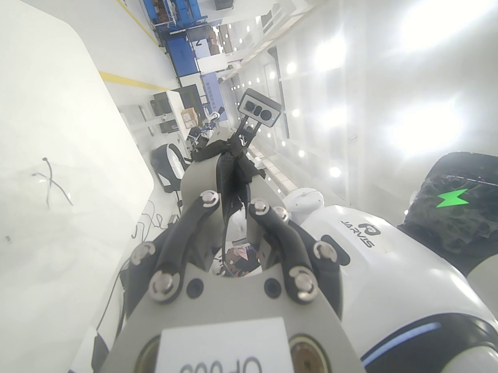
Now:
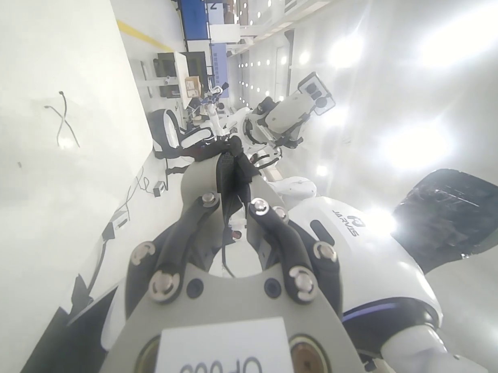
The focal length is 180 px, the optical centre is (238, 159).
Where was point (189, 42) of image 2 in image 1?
[181, 78]
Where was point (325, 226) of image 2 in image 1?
[336, 240]
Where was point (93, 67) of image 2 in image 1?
[81, 124]
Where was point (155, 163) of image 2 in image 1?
[166, 198]
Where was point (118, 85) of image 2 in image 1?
[109, 135]
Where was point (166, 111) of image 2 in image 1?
[169, 145]
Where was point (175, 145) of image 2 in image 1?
[182, 175]
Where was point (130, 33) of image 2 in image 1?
[125, 83]
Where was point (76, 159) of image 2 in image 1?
[69, 217]
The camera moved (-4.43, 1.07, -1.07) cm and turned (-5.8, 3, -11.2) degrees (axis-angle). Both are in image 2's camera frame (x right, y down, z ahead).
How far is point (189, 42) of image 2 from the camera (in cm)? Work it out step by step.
Same point in image 1: (181, 78)
Lens distortion: small
With the camera's turn undone = (181, 78) rotated by (5.8, -3, 11.2) degrees = (187, 42)
Disparity in x = 187 - 189 = -2 px, too small to triangulate
Depth by eye ≈ 534.4 cm
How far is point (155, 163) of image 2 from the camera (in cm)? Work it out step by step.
Same point in image 1: (166, 198)
Lens distortion: small
With the camera's turn undone = (166, 198) rotated by (5.8, -3, 11.2) degrees = (151, 164)
Disparity in x = 151 - 155 = -4 px, too small to triangulate
Depth by eye ≈ 240.0 cm
